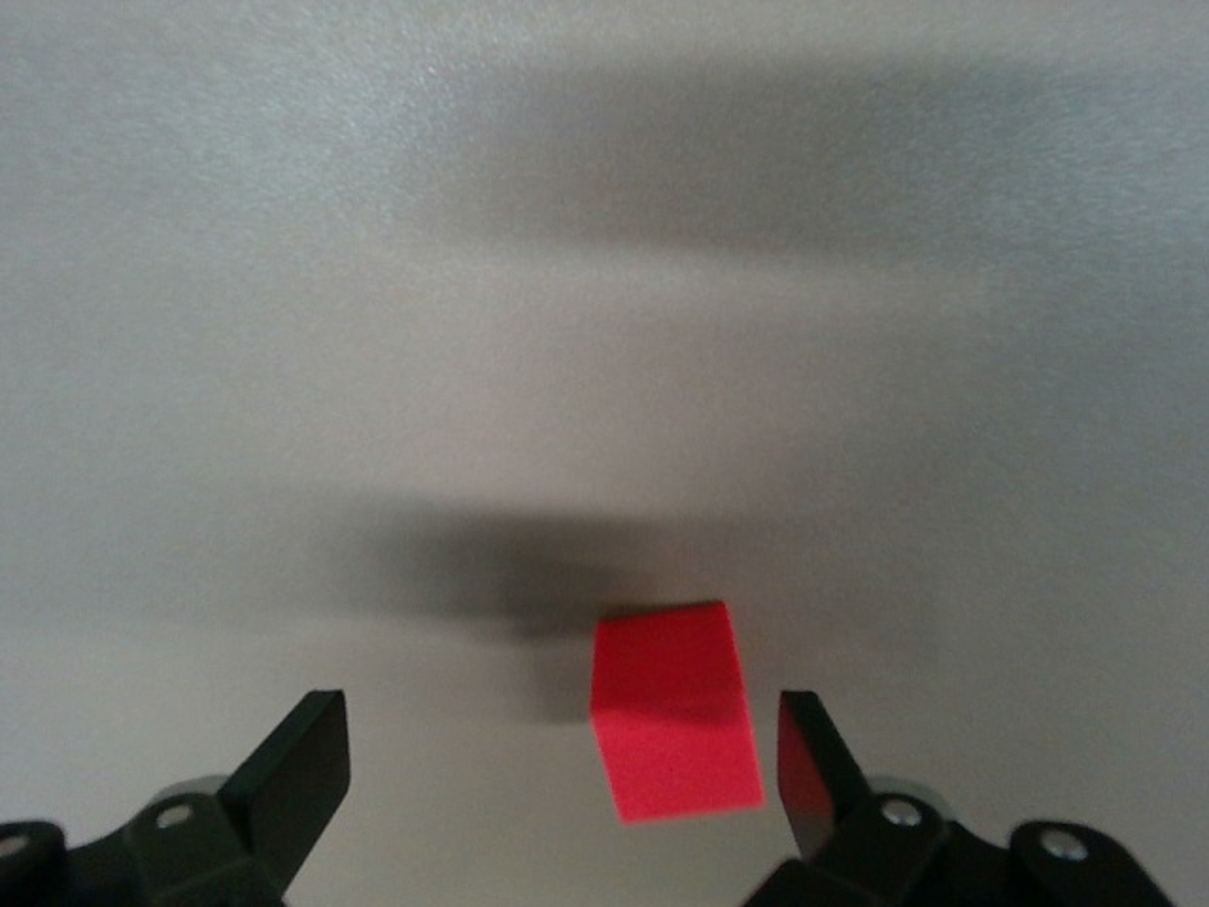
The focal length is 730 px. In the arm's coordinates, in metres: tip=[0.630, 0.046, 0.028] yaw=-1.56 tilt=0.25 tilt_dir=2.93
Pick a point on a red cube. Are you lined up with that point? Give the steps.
Red cube: pixel (677, 711)
Spot straight below the gripper: (578, 653)
Offset right in the image ≈ 0.025 m
Offset up in the image ≈ 0.011 m (measured parallel to the ground, though from here the point appears below the landing spot)
Image right, in the arm's axes = (cos(yaw), sin(yaw)) = (cos(-1.56), sin(-1.56)) = (0.011, -1.000)
Image up, in the arm's axes = (-sin(yaw), cos(yaw)) = (1.000, 0.011)
Move = offset right · image right + offset up · image up = 0.025 · (0.011, -1.000) + 0.011 · (1.000, 0.011) = (0.011, -0.025) m
New position = tip + move = (0.630, 0.046) + (0.011, -0.025) = (0.641, 0.021) m
Distance to move = √(0.011² + (-0.025)²) = 0.027 m
Lined up (within 0.02 m)? 0.027 ≥ 0.02, so no
